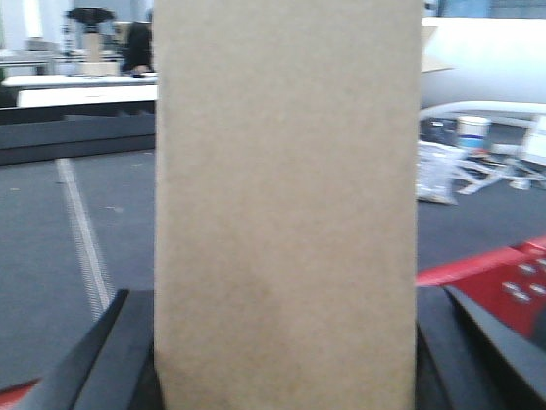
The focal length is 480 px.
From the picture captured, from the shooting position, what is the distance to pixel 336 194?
0.092m

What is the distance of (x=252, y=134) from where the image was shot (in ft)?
0.299

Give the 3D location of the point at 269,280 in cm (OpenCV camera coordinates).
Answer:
(-0.1, 1.4, 9.3)

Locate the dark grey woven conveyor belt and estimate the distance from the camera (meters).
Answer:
(34, 253), 0.773 meters

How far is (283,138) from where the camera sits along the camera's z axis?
3.59 inches

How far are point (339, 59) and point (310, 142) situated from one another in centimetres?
1.7

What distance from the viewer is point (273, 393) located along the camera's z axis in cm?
9.4

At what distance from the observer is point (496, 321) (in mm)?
100

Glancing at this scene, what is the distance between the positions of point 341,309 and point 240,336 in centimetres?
2.0

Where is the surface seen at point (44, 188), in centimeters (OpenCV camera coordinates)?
(-48.9, -3.5, 105.1)

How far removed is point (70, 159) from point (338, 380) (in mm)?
1296

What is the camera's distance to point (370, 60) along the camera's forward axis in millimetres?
90

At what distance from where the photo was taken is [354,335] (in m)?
0.094

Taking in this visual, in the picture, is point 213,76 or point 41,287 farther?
point 41,287

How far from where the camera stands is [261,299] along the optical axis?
93 mm

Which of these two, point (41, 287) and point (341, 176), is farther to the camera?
point (41, 287)

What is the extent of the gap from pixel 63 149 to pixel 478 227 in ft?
3.282
